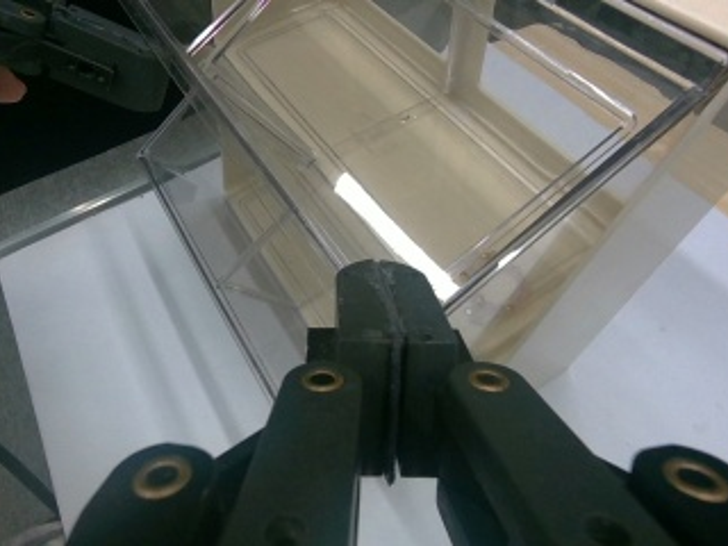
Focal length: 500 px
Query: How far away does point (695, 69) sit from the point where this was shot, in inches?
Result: Roughly 4 inches.
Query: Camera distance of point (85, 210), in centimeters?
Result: Roughly 124 centimeters.
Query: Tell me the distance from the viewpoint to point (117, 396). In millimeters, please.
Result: Roughly 322 millimeters.
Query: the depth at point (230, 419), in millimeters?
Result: Roughly 312 millimeters.
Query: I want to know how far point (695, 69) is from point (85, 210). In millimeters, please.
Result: Roughly 1388 millimeters.
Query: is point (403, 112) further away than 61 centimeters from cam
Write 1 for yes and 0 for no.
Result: 0
